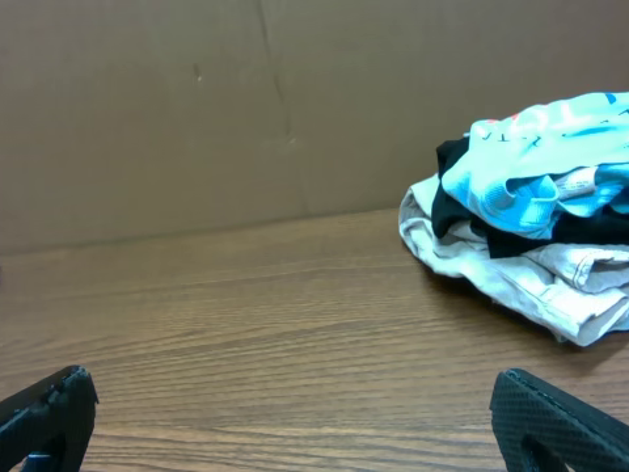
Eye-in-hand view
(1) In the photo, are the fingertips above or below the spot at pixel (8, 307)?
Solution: below
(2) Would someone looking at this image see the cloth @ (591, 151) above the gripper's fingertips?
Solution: yes
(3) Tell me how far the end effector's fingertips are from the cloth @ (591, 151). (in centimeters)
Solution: 33
